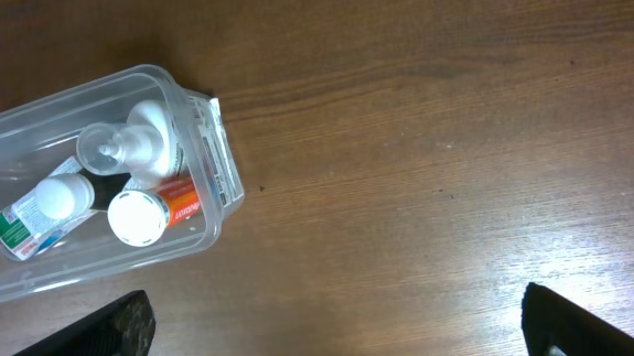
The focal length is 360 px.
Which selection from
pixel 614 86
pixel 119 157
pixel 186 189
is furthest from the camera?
pixel 614 86

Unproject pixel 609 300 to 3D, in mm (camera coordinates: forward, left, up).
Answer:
(317, -266, -111)

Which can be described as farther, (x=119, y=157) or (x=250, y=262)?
(x=250, y=262)

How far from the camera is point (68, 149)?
0.364 m

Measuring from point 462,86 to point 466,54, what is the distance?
0.027 metres

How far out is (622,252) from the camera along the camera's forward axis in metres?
0.309

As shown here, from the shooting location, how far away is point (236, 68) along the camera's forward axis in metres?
0.331

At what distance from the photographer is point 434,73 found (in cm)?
30.9

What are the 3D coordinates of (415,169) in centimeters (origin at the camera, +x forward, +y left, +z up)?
(32.3, -8.9, 0.8)

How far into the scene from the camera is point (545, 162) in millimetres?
307

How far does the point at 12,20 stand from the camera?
0.353 meters

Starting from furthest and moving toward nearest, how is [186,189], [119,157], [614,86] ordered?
[614,86] > [186,189] > [119,157]

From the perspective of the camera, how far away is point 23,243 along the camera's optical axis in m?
0.345

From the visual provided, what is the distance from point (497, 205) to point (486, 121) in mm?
76

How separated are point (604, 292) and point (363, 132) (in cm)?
26.3

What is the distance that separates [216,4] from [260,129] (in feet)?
0.389

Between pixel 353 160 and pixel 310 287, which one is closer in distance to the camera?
pixel 353 160

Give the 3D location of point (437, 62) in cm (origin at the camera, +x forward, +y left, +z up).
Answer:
(30.7, -10.4, 10.0)

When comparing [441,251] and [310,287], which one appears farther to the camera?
[310,287]

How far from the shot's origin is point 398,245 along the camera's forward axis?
0.335m

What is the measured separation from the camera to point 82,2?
34.2 centimetres

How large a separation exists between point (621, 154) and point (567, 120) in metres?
0.054

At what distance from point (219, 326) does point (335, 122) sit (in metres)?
0.242
